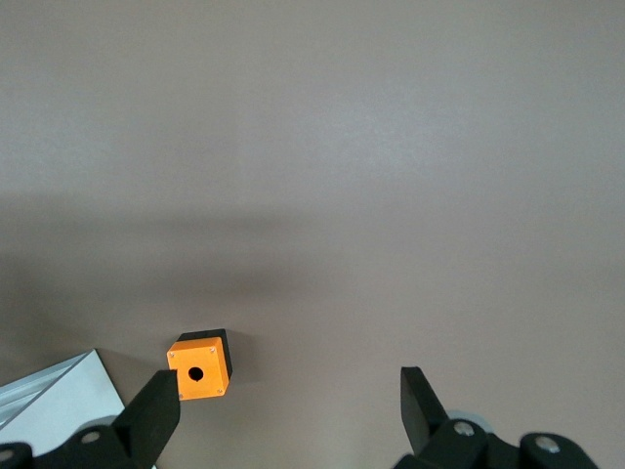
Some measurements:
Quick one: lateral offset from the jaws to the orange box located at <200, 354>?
For the orange box located at <200, 354>: 14.9 centimetres left.

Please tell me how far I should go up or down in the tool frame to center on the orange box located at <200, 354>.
For the arm to point straight at the orange box located at <200, 354>, its up/down shift in the tool frame is 15.2 centimetres down.

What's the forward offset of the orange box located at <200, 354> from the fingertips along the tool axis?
It's 36.1 centimetres.

